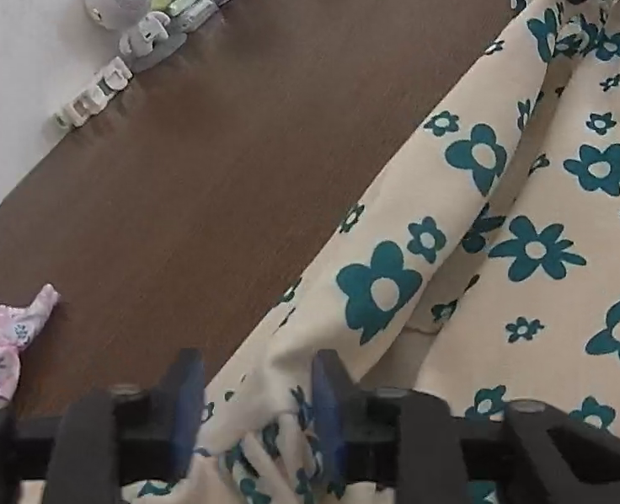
Where along the depth axis is the wooden table seen at (224, 146), counting from the camera? No need to be exact.
=> 0.45 m
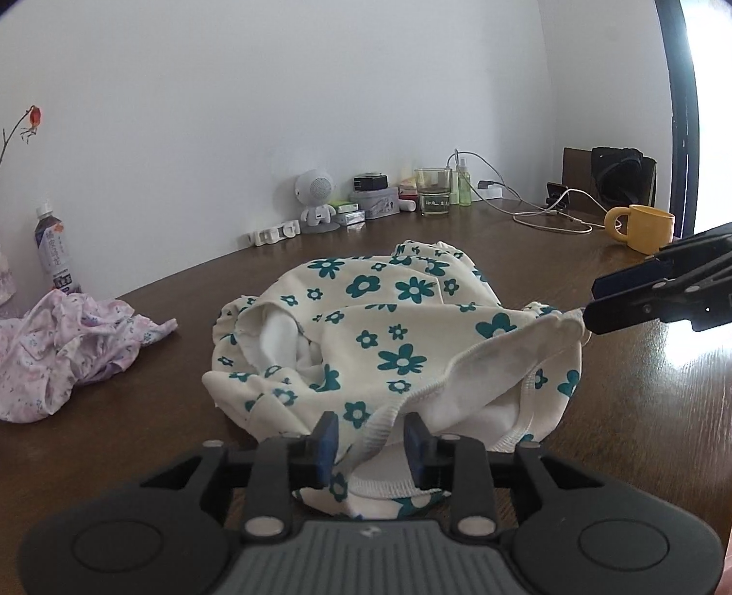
Where along the depth axis is the dark brown wooden table seen at (638, 397), counting from the camera? No need to be exact.
=> 0.21 m
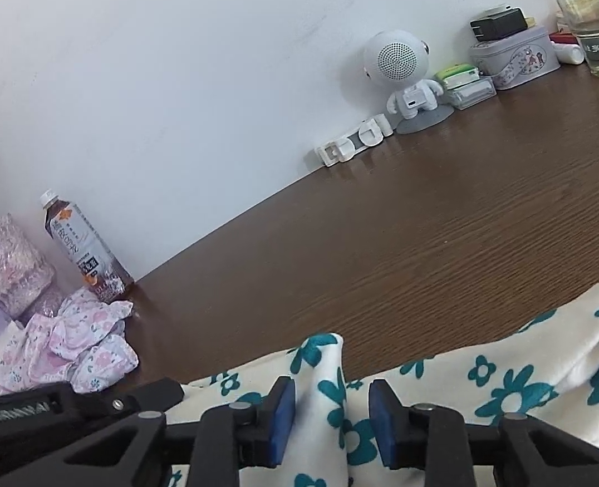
Where along the depth axis is the teal-flowered garment seen at (583, 357), counting from the camera? No need to be exact.
=> 0.11 m
